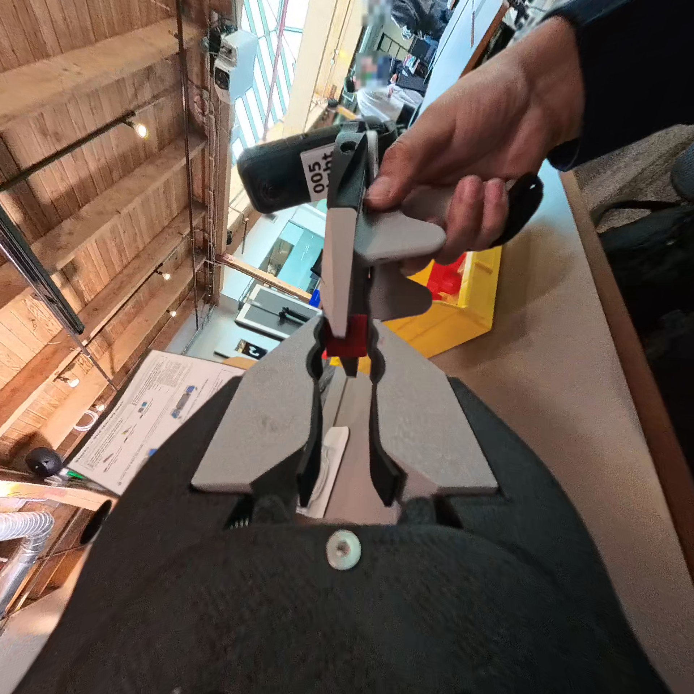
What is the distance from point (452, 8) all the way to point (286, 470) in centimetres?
622.3

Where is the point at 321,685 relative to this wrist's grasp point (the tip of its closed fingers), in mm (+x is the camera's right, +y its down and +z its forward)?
(-3, 57, -116)

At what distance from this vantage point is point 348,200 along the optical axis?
0.463 ft

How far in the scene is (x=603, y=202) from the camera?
119.4 centimetres

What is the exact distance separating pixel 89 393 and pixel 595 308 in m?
5.92

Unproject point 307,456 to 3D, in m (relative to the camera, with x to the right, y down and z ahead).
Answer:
(-0.010, 0.027, 0.071)

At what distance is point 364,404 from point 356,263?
18.25 inches

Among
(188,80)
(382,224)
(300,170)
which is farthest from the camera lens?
(188,80)

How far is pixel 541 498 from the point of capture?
0.06 metres

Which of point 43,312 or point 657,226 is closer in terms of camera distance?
point 657,226

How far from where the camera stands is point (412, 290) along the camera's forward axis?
0.644 feet

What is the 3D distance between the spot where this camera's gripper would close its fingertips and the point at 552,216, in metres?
0.29

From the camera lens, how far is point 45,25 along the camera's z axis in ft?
7.05

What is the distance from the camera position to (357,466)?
485mm

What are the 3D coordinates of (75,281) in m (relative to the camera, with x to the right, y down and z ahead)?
(-3.272, -0.785, 3.502)

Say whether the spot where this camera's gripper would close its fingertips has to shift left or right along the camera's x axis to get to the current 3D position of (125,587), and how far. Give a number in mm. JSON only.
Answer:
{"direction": "left", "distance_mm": 36}

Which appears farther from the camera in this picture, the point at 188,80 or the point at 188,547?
the point at 188,80

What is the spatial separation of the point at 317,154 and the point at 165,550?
0.23 meters

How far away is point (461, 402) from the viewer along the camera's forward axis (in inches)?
3.35

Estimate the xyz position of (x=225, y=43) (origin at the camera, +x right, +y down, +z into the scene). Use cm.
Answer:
(-124.7, -311.6, 299.3)

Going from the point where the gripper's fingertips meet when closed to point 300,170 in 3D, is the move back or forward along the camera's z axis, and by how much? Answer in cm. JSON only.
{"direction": "forward", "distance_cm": 6.1}

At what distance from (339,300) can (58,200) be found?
13.651 feet

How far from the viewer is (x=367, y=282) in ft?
0.65

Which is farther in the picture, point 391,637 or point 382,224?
point 382,224

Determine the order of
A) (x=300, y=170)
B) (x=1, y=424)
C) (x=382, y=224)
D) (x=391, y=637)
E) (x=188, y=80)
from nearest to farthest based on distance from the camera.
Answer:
1. (x=391, y=637)
2. (x=382, y=224)
3. (x=300, y=170)
4. (x=1, y=424)
5. (x=188, y=80)

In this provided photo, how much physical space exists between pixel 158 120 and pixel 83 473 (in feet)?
15.63

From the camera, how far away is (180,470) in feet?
0.22
